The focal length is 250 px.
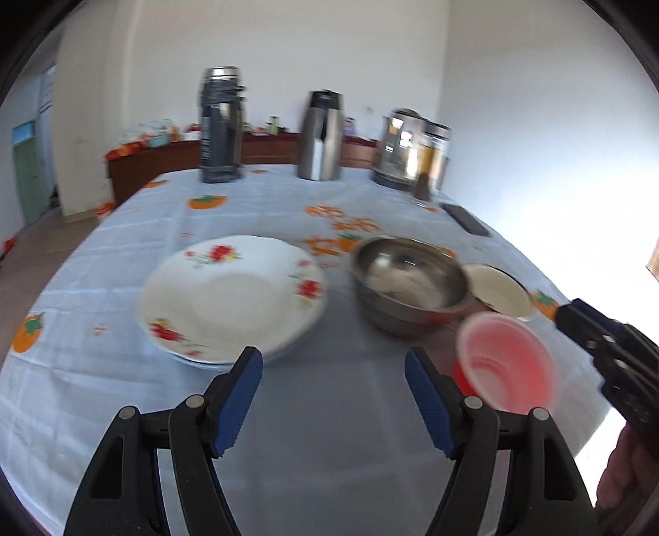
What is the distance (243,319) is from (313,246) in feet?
0.552

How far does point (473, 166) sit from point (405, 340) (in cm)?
225.5

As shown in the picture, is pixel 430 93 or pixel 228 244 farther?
pixel 430 93

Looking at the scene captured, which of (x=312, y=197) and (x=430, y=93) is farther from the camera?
(x=430, y=93)

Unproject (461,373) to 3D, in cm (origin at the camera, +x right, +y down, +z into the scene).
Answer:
(9.7, 6.7, 16.5)

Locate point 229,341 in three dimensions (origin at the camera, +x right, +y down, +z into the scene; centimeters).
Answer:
(-9.3, 5.1, 21.2)

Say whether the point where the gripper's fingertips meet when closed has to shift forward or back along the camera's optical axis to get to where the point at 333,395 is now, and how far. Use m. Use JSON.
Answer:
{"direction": "forward", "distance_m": 0.058}

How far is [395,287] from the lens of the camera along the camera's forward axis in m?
0.258

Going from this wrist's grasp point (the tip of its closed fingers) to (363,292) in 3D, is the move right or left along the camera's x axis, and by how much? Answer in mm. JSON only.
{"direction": "right", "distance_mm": 27}

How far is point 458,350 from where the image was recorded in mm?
178

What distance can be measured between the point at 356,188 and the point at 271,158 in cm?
177.7

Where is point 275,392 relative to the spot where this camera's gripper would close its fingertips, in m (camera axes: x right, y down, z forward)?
(-0.045, 0.051, 0.054)

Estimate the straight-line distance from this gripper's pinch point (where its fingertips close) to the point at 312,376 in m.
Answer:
0.083

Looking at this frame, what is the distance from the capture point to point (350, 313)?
26.3 centimetres

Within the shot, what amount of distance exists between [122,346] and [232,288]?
0.139 meters

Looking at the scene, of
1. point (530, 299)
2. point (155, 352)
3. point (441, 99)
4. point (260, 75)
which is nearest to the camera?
point (155, 352)

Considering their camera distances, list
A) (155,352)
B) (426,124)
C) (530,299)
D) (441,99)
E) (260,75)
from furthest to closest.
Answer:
(441,99) → (260,75) → (426,124) → (530,299) → (155,352)

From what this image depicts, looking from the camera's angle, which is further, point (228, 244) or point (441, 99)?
point (441, 99)

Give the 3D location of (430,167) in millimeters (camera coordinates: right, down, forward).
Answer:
(236, -282, 531)

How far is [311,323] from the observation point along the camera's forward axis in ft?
0.626

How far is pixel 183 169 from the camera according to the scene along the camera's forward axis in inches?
74.64

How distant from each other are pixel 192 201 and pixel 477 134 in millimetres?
2297

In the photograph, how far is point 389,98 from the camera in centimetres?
211.4

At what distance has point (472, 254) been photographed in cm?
41.4

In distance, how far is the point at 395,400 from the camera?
0.618ft

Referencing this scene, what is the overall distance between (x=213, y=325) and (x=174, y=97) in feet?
9.700

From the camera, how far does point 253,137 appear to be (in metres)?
1.887
